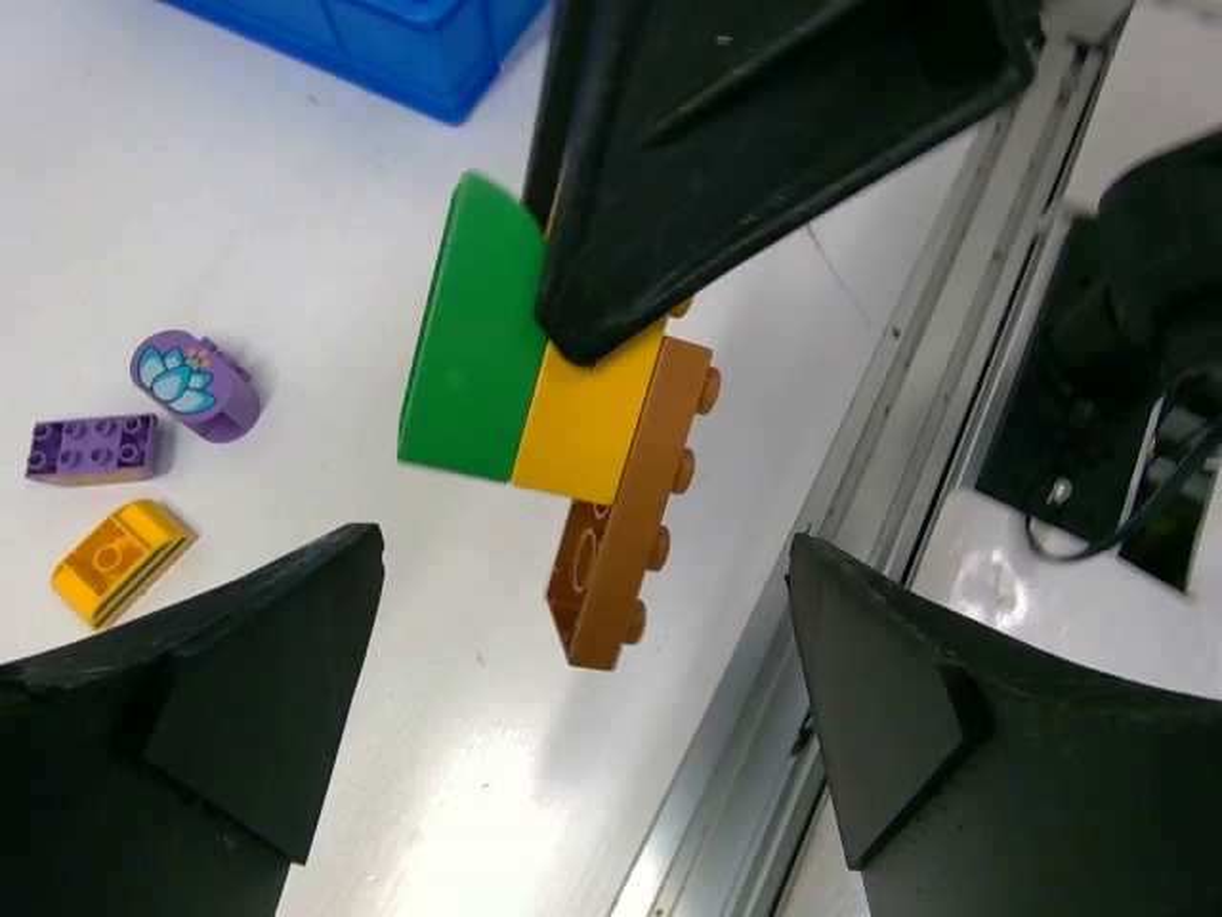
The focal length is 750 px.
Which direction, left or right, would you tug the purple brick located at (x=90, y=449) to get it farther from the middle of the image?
left
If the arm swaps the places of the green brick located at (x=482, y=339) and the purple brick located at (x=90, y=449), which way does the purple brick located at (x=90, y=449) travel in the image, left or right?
right
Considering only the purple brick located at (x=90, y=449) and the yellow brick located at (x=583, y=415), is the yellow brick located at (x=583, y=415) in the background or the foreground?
the foreground
